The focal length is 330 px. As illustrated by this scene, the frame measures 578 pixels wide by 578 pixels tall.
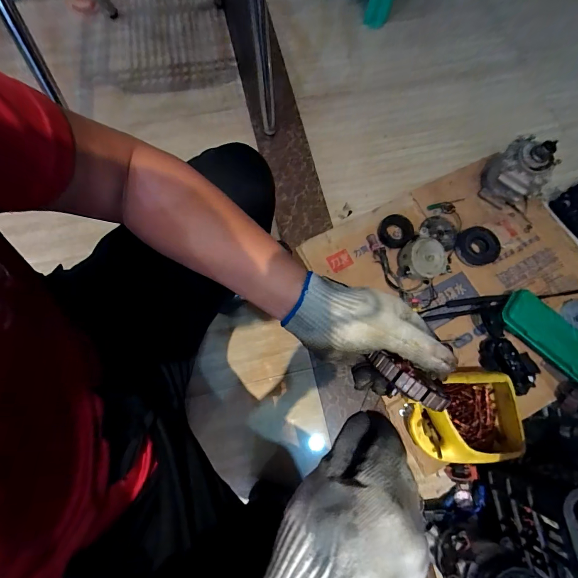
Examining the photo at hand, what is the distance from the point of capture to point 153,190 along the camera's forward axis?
11.35 inches

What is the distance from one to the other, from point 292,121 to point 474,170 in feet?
1.837

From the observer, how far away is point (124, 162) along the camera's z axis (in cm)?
28.4

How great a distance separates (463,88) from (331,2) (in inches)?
22.22

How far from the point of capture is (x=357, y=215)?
3.042ft

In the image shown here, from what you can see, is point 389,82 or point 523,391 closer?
point 523,391

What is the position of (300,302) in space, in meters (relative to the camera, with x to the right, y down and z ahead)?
(0.009, 0.011, 0.280)

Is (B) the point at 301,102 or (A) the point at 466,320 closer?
(A) the point at 466,320

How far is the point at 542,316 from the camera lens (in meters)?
0.784

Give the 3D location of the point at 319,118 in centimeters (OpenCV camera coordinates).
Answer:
(9.7, -53.2, 103.1)

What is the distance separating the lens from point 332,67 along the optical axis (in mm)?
1059

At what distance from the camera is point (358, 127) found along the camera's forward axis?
3.378 ft

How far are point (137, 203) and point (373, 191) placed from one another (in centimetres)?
79.7

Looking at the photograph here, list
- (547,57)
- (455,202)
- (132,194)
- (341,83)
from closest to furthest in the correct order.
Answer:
(132,194) → (455,202) → (341,83) → (547,57)

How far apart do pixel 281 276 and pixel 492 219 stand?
90.2 cm

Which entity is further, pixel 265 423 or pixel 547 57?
pixel 547 57

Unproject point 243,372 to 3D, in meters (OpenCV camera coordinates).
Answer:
(-0.109, 0.201, 0.793)

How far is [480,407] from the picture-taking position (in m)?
0.765

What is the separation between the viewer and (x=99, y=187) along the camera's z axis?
0.961 ft

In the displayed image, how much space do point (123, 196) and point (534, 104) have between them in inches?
54.85

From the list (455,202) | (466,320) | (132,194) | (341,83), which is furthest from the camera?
(341,83)

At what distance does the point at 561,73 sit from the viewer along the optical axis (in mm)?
1182

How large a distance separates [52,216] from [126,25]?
2.069ft
